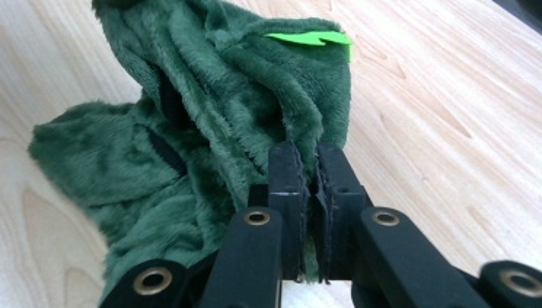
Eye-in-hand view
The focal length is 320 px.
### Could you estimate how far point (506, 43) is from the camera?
approximately 12.4 in

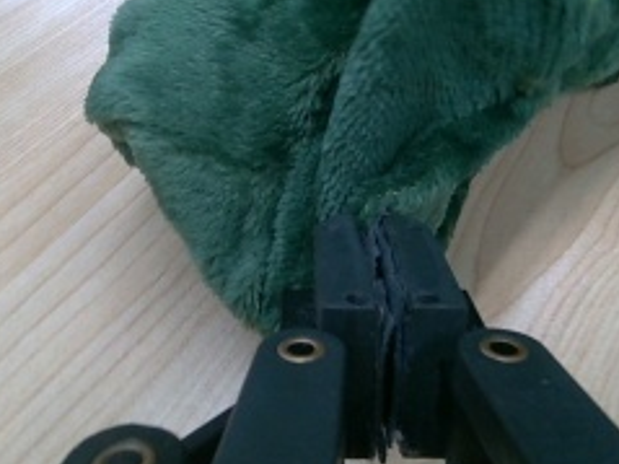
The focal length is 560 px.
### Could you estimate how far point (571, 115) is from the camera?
approximately 6.6 in

